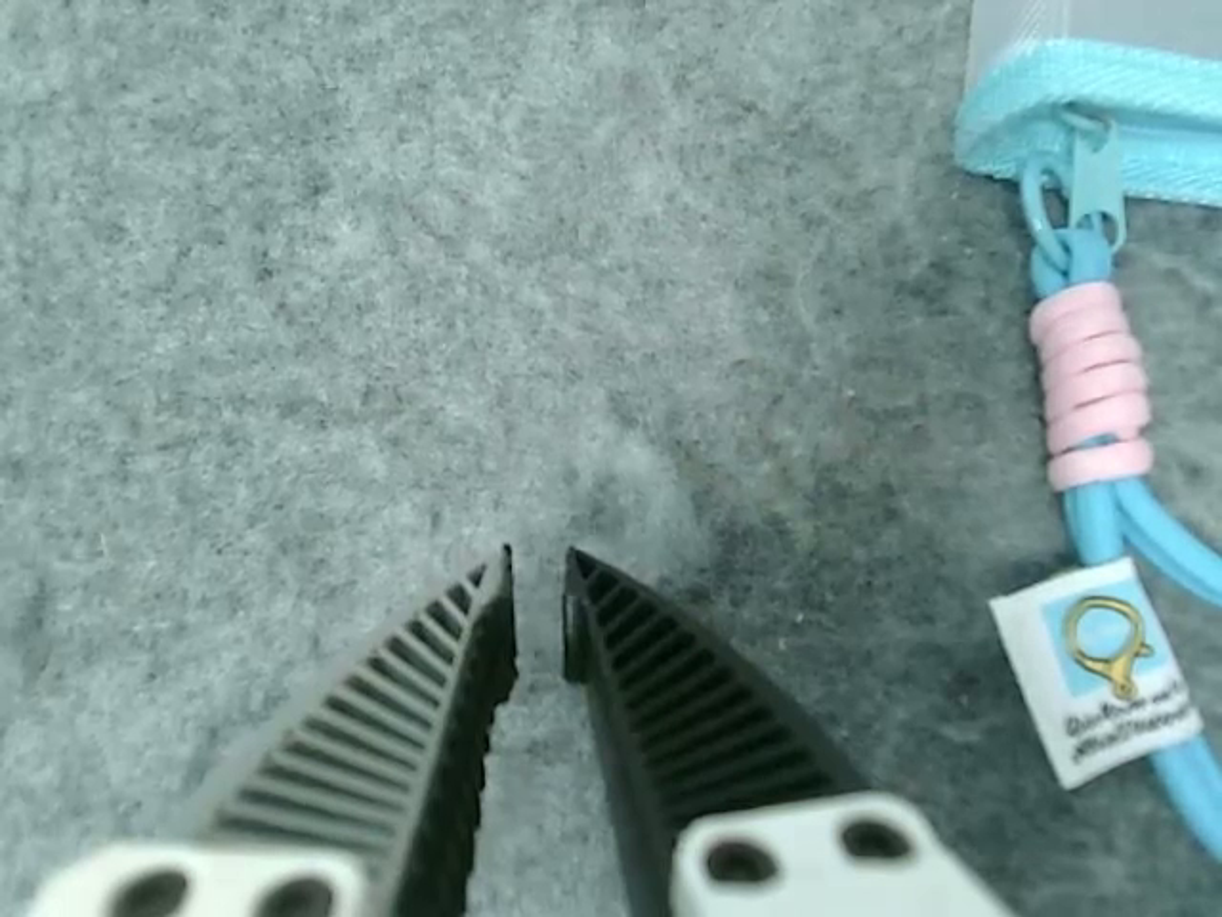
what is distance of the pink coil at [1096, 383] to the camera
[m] 0.129 metres.
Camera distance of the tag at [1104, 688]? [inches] 4.9 inches.
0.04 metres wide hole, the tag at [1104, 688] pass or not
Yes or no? Yes.
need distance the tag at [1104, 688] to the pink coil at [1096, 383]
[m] 0.045 metres.
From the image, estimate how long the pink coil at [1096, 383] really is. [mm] 30 millimetres.
